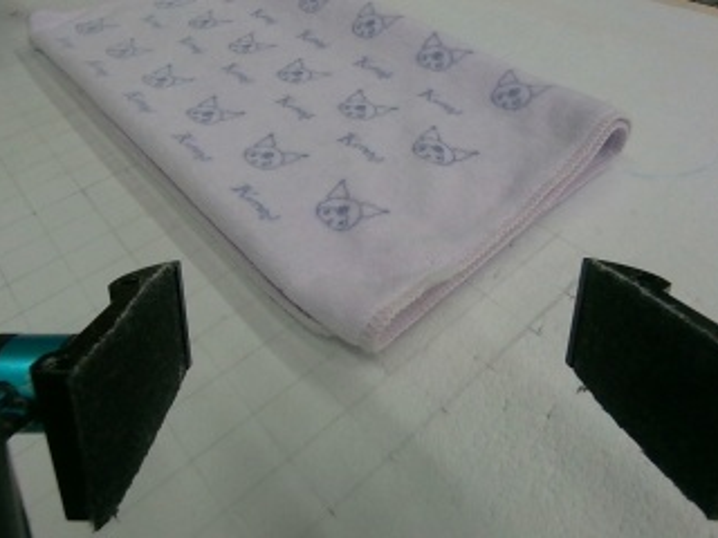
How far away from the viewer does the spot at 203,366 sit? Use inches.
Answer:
Looks like 7 in.
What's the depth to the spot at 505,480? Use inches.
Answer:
Close to 6 in.
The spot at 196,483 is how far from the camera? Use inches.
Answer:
Depth: 6 in.
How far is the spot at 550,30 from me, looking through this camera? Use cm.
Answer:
34 cm.
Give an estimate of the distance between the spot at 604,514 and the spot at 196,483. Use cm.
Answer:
Somewhere around 12 cm.
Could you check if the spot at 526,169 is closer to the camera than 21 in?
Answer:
Yes
